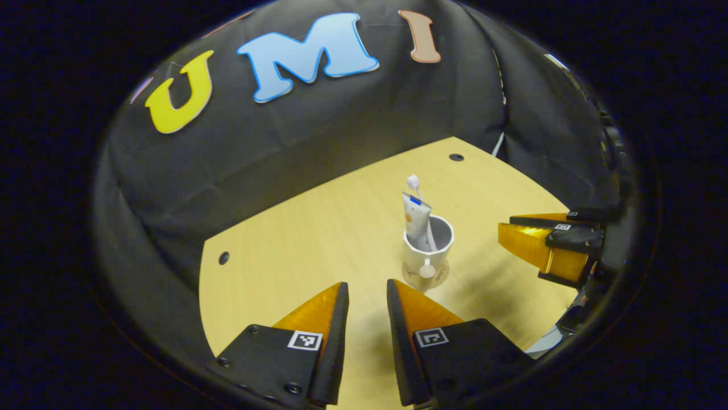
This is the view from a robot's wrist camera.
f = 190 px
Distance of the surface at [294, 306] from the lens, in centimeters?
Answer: 34.4 cm
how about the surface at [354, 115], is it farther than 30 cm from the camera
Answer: Yes
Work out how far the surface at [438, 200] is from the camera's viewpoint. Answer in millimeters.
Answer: 502 mm
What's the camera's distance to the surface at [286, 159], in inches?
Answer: 21.9 in
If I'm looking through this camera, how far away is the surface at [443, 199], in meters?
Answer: 0.502 m
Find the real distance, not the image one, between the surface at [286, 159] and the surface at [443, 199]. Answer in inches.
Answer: 20.9 in
